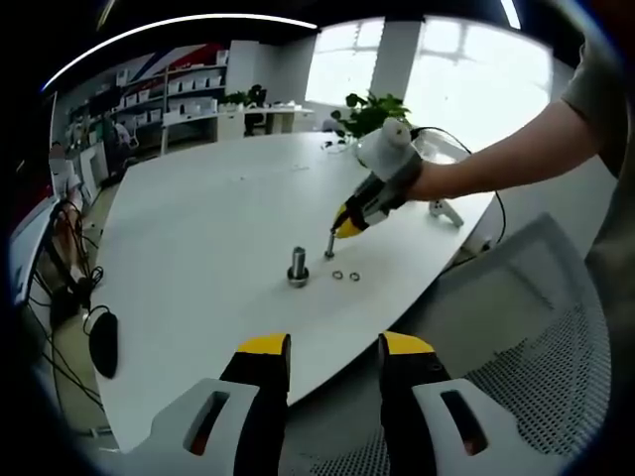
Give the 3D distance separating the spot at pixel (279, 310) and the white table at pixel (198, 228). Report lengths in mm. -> 282
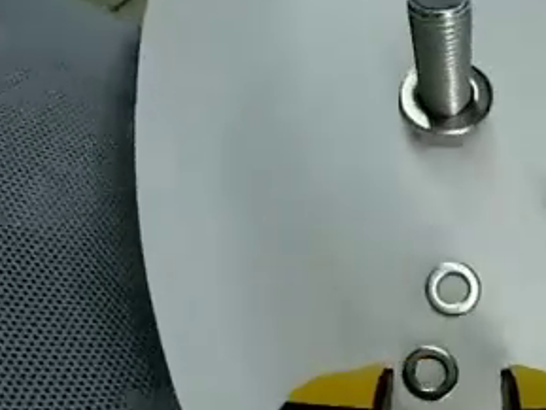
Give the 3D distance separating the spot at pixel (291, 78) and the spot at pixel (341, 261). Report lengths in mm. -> 100
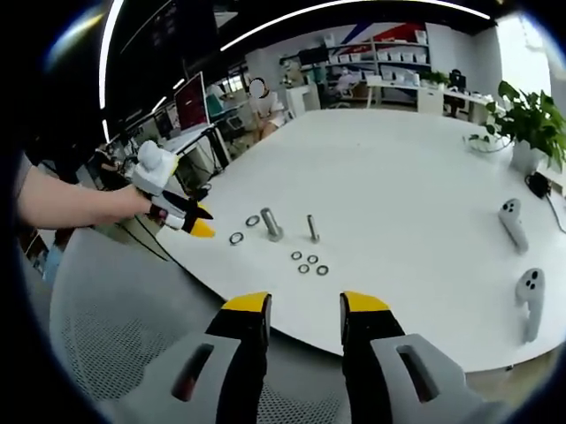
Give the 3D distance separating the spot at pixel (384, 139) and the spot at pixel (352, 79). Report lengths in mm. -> 5167
